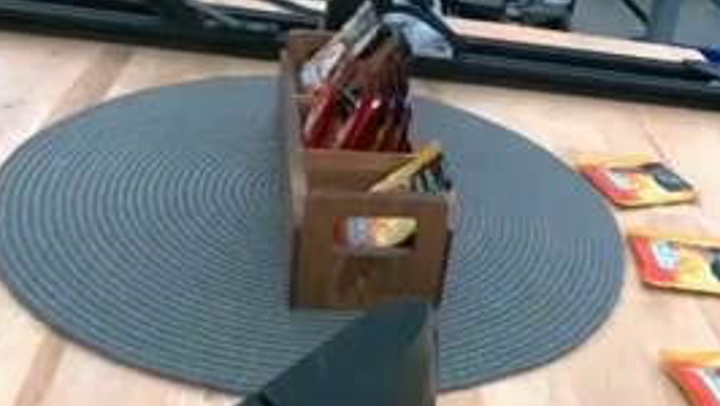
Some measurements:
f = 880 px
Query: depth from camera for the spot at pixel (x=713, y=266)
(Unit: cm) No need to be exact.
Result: Roughly 52 cm
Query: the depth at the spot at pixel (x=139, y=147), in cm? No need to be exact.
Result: Roughly 58 cm
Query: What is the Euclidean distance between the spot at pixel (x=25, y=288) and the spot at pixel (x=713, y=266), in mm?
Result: Roughly 381 mm
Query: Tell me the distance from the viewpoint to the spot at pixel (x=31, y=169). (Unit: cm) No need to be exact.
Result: Roughly 54 cm
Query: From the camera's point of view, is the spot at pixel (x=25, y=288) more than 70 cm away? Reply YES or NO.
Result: NO
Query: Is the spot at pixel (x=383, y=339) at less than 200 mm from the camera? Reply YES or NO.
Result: YES
